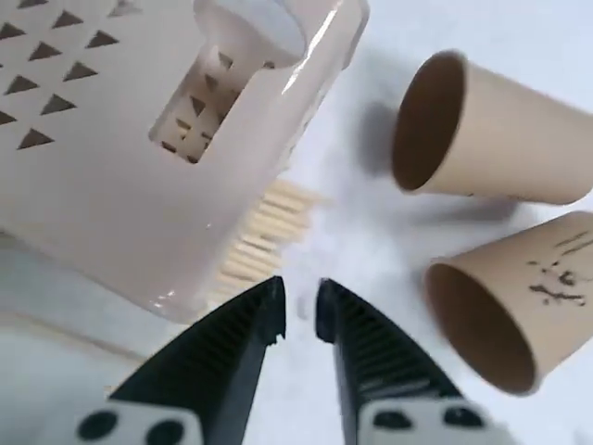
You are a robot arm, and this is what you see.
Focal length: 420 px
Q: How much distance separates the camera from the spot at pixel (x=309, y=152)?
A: 9.8 in
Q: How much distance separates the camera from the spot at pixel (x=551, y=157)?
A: 7.5 in
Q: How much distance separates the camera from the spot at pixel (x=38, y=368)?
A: 8.9 in
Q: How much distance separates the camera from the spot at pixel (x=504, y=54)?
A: 10.5 in
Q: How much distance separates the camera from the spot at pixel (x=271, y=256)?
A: 9.5 in
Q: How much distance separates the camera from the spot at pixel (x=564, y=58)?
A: 10.7 in
